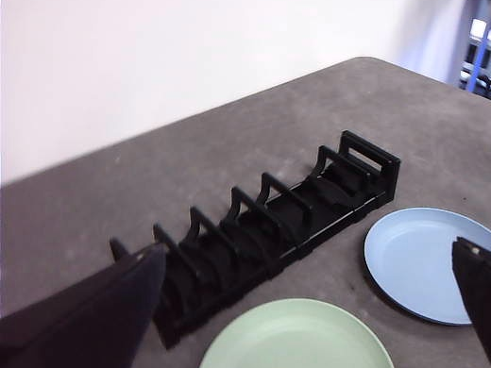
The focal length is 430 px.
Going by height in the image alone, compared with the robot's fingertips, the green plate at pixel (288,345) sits lower.
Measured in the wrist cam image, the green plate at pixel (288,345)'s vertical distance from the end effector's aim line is 28.2 centimetres down.
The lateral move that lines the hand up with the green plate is 2.3 centimetres left.
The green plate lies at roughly 47.9 centimetres from the camera.
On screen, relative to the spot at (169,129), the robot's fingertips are lower.
